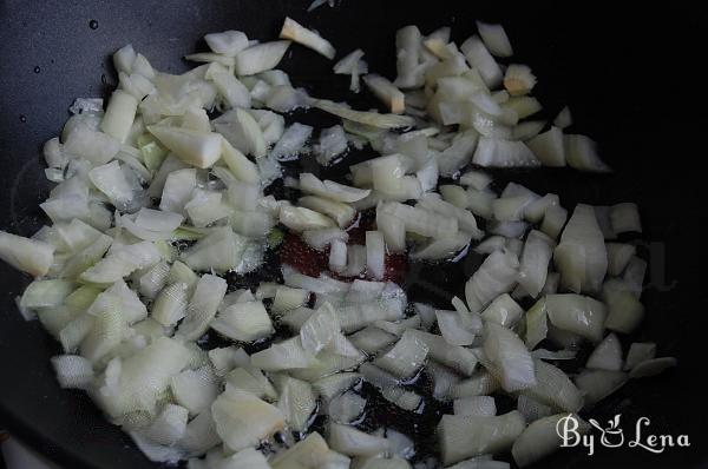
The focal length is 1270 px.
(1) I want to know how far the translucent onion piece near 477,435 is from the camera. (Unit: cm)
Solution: approx. 30.3 centimetres
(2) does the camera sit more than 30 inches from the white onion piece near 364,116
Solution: no
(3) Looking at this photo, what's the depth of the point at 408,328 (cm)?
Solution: approx. 32.8 centimetres
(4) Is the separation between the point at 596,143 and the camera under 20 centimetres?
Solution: no
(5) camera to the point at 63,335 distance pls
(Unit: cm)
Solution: approx. 31.6 centimetres
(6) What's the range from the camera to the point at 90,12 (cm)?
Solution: approx. 36.4 centimetres
